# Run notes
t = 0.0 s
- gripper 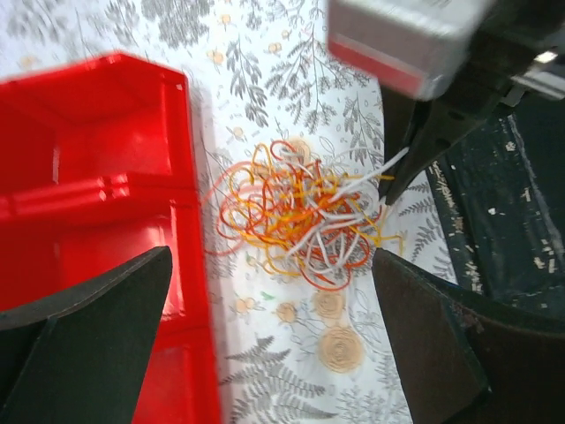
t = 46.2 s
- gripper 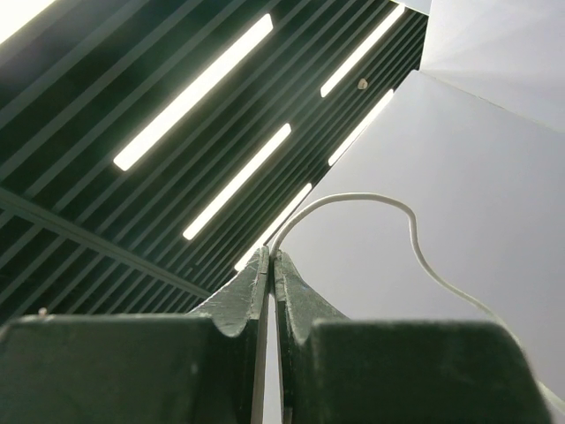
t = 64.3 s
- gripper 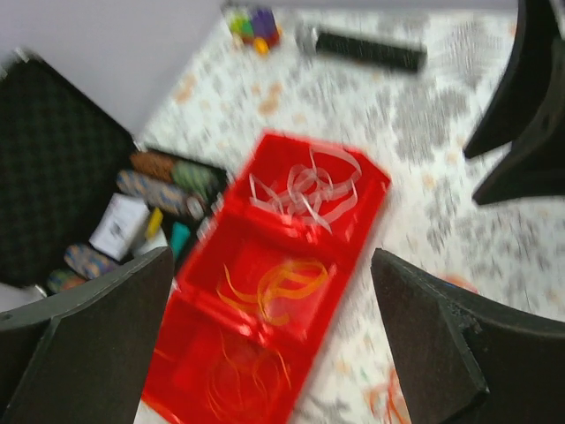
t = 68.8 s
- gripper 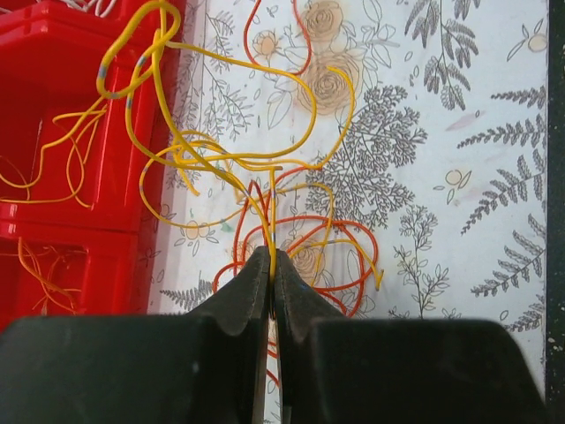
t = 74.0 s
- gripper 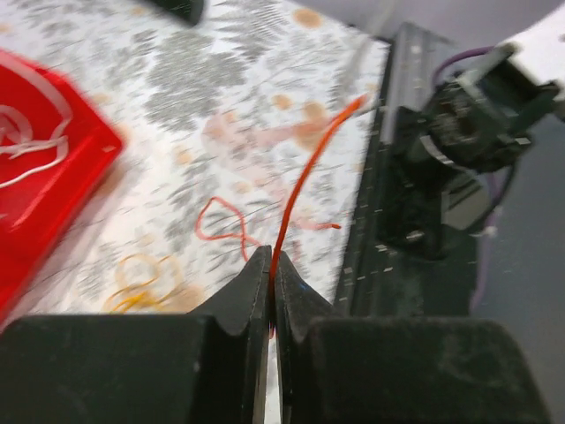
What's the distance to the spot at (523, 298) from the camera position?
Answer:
35.9 cm.
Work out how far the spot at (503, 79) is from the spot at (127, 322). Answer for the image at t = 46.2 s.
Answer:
96.5 cm.
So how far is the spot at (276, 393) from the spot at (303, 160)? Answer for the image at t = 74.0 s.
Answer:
32.0 cm.
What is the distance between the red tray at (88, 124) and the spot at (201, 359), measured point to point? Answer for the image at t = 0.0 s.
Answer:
27.8 cm.
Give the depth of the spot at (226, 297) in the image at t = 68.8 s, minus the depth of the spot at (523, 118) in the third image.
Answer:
-15.0 cm.
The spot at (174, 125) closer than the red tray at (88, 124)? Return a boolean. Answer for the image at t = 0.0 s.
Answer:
True
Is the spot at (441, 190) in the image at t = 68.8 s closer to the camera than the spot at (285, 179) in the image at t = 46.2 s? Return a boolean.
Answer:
True
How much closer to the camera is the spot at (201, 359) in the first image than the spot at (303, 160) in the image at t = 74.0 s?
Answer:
8.1 cm.
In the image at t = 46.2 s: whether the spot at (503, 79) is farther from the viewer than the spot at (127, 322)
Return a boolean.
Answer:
True
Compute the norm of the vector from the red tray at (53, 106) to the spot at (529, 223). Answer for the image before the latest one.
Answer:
36.9 cm.
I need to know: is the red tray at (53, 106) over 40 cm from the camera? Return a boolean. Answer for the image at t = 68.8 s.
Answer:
False
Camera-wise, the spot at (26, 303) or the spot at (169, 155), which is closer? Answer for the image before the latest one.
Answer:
The spot at (169, 155).
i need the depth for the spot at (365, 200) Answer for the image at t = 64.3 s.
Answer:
42.7 cm.
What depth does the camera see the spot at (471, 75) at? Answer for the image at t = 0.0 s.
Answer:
13.1 cm.
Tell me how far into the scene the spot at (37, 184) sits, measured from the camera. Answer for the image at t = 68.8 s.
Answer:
30.9 cm.
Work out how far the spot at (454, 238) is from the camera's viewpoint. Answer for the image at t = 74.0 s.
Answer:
37.1 cm.
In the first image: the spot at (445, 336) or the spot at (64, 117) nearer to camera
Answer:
The spot at (445, 336).
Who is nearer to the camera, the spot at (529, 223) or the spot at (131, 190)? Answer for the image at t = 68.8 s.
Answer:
The spot at (529, 223).
